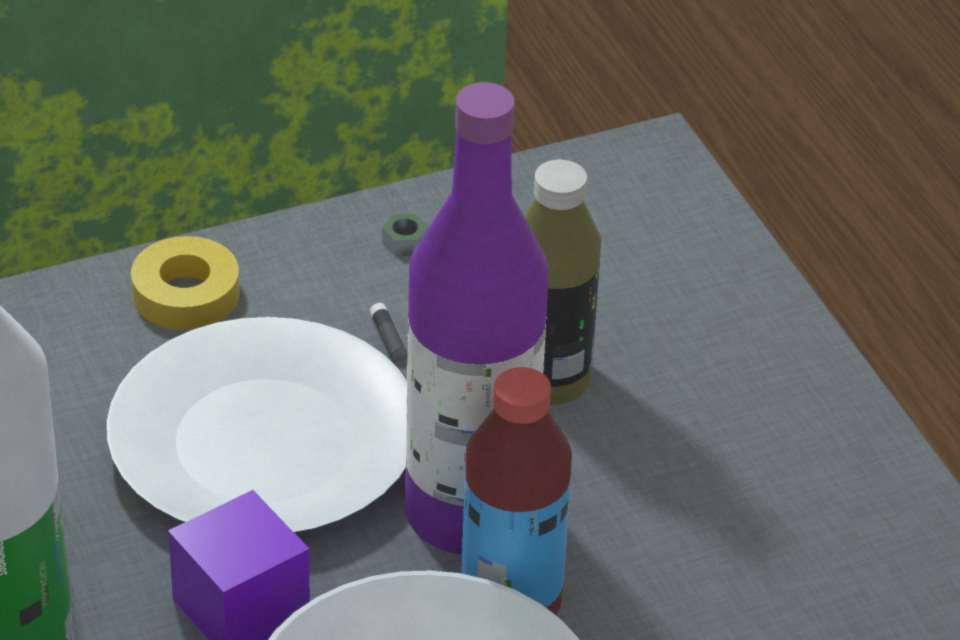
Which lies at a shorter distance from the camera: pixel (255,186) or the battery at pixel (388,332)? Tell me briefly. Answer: Pretty sure it's the battery at pixel (388,332).
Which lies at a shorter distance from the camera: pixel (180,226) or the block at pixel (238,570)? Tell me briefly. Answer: Pretty sure it's the block at pixel (238,570).
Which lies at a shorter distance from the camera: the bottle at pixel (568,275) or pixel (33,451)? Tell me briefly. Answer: Pretty sure it's pixel (33,451).
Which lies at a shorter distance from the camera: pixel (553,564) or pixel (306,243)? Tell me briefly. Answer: Pretty sure it's pixel (553,564).
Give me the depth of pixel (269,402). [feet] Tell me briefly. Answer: 5.8 ft from the camera.
